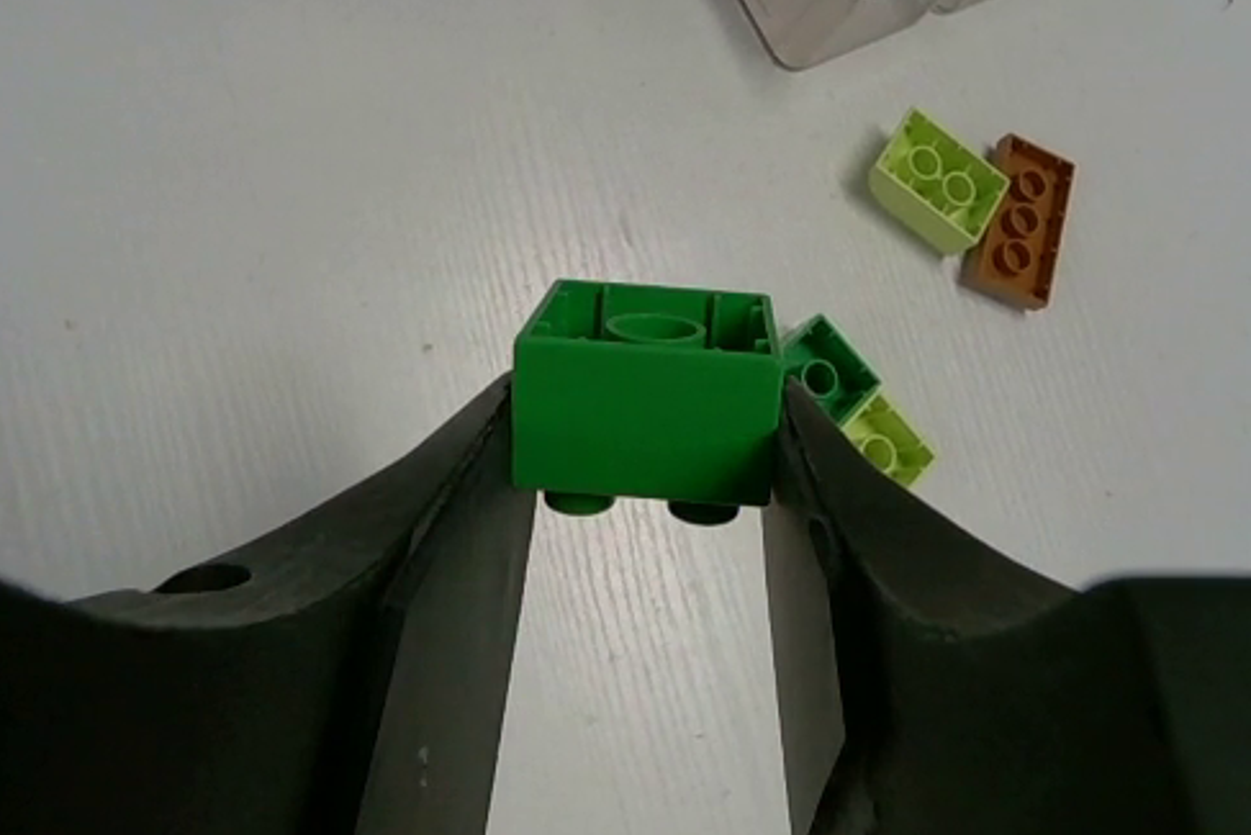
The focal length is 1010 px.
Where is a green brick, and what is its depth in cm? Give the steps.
Location: (933, 183)
Opposite edges: (885, 149), (988, 225)
Size in pixels = √((988 − 885)² + (225 − 149)²) = 128 px
True size ≈ 4.7 cm
Distance = focal length × true size ÷ size in pixels = 1010 × 4.7 ÷ 128 = 37.1 cm
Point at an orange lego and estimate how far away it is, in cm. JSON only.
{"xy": [1013, 260], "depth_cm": 38.9}
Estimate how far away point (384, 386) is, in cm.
31.5
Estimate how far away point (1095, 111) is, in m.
0.430
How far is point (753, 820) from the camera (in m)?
0.314
